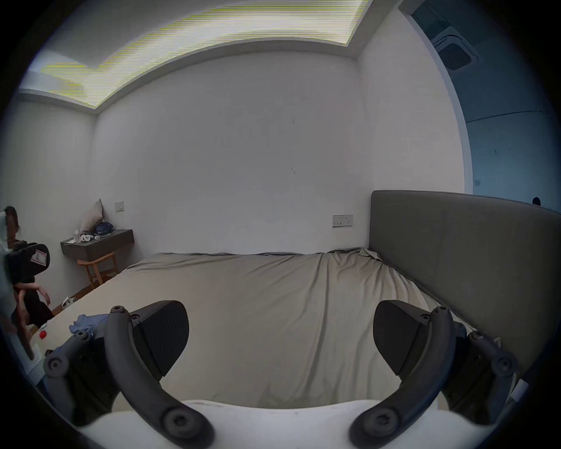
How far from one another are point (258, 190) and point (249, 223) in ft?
0.880

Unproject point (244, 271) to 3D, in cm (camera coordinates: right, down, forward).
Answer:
(-22.9, 29.8, 103.1)

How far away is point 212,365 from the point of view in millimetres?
362

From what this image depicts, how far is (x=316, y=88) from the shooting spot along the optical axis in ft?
3.465

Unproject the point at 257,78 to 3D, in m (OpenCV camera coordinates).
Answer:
(-0.192, -1.225, 1.031)

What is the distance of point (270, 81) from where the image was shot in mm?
1041

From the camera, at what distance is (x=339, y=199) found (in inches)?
48.98

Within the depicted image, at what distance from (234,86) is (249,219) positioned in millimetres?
1156

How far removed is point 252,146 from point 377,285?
48.61 inches

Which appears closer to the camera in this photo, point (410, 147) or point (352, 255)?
point (410, 147)

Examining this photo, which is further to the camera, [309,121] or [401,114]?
[309,121]

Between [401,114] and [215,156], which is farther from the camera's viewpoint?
[215,156]

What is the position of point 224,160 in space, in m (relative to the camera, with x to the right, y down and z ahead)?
(-0.431, -0.498, 1.174)

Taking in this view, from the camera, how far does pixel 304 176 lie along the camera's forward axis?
1.209 metres

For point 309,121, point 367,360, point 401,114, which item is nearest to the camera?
point 367,360

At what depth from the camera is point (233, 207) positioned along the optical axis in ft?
4.095

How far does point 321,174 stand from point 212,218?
92.0cm

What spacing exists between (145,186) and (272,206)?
1213 mm

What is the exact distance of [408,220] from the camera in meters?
0.773

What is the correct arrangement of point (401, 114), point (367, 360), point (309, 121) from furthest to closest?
1. point (309, 121)
2. point (401, 114)
3. point (367, 360)

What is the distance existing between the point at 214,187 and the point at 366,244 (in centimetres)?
135.0

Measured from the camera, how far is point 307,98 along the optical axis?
1.078 meters

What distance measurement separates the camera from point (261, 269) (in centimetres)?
105.3
